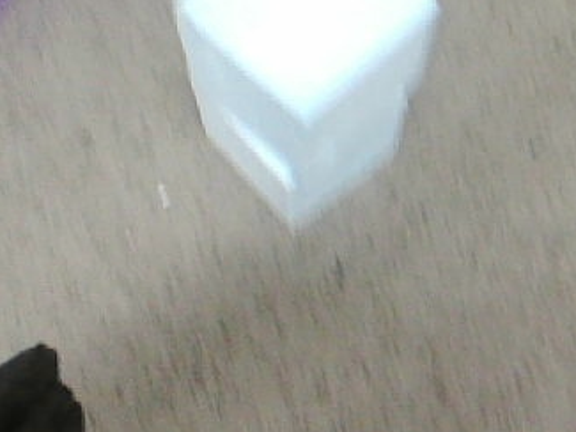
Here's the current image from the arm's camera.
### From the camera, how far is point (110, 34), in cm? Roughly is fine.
41 cm

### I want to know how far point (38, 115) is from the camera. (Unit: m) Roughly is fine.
0.39 m

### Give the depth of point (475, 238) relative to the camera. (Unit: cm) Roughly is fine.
37 cm

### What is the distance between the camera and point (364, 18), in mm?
272 mm

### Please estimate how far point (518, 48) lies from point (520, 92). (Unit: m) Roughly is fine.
0.02 m

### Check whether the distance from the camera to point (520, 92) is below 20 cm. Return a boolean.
false

